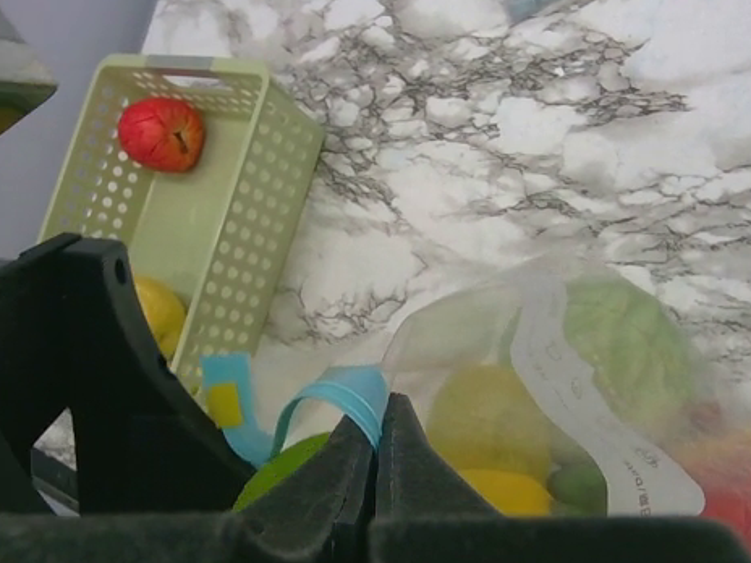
the red fruit at pixel <159, 128> span across (centimetres) ... 7.0
3D distance between the yellow fruit at pixel <164, 309> and the pale green basket at pixel <196, 212> (centimetres) ... 10.6
depth reading for the yellow fruit at pixel <164, 309> (centimetres) ... 50.5
camera range to the red fruit at pixel <159, 128> (centimetres) ... 52.7
